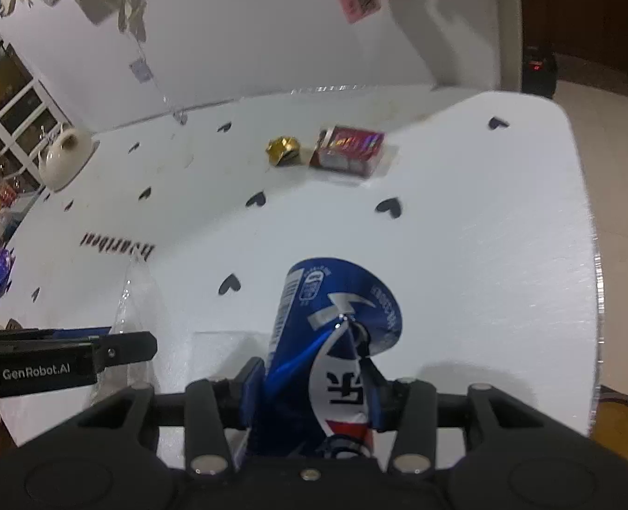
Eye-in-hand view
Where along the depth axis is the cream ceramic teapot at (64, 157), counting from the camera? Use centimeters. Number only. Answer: 67.3
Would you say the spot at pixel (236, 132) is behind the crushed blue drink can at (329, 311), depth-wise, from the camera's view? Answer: Yes
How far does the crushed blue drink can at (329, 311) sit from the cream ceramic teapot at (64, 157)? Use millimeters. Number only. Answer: 879
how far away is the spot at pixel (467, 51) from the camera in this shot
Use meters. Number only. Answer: 0.373
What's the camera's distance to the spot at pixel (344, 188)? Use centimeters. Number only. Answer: 37.2
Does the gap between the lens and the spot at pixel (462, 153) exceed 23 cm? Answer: Yes
